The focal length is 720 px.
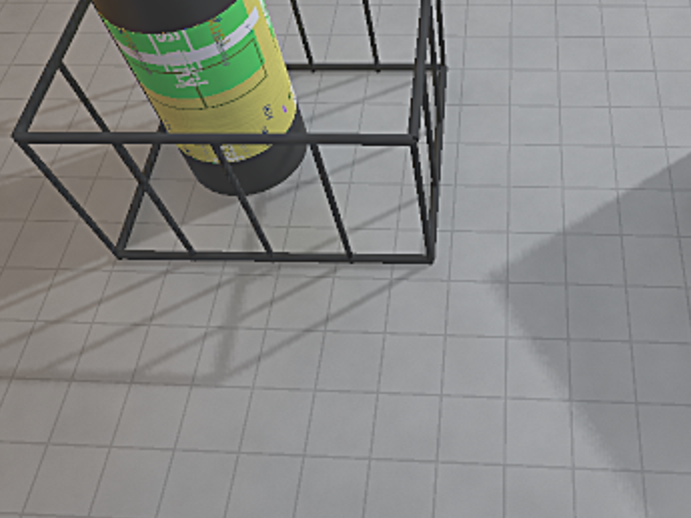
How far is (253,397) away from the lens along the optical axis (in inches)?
17.77

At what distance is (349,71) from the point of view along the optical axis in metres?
0.568

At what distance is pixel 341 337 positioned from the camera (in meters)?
0.460

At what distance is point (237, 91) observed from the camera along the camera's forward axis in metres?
0.441

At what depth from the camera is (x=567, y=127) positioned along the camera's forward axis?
509 millimetres

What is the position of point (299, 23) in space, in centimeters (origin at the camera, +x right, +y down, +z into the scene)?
(-3.4, -17.6, 53.1)

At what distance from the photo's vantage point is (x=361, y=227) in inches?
19.57

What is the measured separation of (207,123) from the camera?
45.7cm

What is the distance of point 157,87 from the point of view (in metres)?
0.437

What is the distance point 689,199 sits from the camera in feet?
1.518
